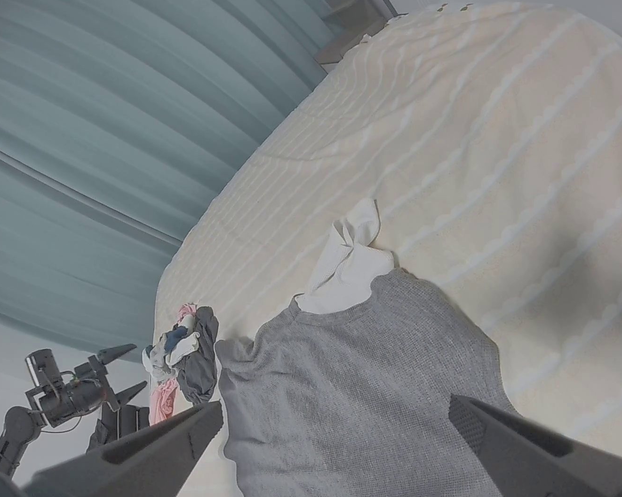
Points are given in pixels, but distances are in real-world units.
**How far apart, point to point, are the spot at (431,294) and the spot at (314,339)?**
approx. 20.5 cm

**How far apart, point to point, are the spot at (409,126) and the spot at (379,288)?**
approx. 32.8 cm

**How far apart, point to point, are the spot at (330,307) and the spot at (482,244)?**
approx. 24.4 cm

**Assess if the spot at (482,244) is at a larger distance from the camera than the spot at (314,339).**
no

**What's the z-distance of the spot at (431,294) from the camera?**
approx. 27.1 cm

**Please tell me the depth of the spot at (379,288) as seen from the camera.**
approx. 31.5 cm

